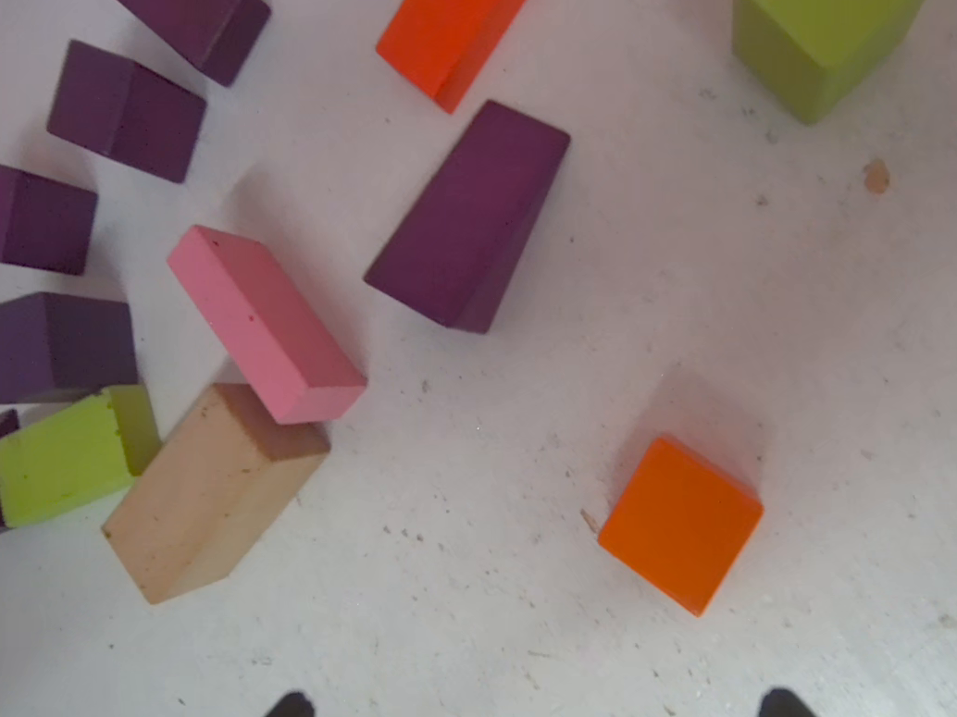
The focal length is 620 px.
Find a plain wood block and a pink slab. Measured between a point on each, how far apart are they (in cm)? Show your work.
Plain wood block: at (217, 491), depth ≈ 18.0 cm
Pink slab: at (268, 325), depth ≈ 17.8 cm
Difference in the image plane ≈ 4.7 cm
Depth difference = 18.0 − 17.8 = 0.2 cm
Distance = √(difference in the image plane² + depth difference²) = √(4.7² + 0.2²) = 4.7 cm
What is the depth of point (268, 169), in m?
0.212
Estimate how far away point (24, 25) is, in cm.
24.8
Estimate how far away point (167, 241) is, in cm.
22.4
